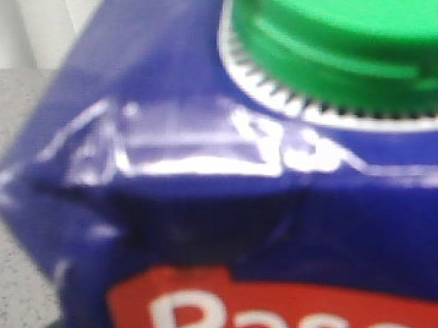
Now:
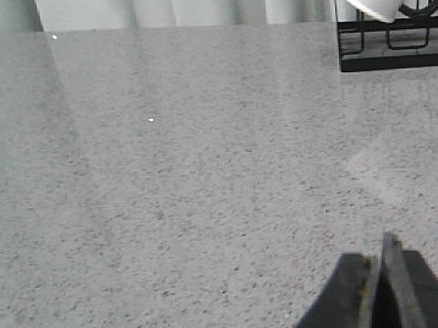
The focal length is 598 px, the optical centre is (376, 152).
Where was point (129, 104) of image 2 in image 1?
out of view
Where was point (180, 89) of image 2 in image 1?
hidden
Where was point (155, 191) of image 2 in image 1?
out of view
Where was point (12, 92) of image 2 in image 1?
out of view
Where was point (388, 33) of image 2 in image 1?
hidden
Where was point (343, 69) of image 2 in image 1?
hidden
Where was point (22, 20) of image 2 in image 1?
out of view
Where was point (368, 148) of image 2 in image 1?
out of view
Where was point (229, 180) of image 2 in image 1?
out of view
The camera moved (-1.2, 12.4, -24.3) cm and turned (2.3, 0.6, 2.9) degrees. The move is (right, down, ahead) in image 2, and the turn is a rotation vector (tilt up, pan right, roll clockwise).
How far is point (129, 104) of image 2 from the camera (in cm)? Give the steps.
In image 1: out of view, so can't triangulate
Depth by eye ≈ 57.9 cm
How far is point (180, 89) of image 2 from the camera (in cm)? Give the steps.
In image 1: hidden, so can't triangulate
Depth by eye ≈ 60.8 cm
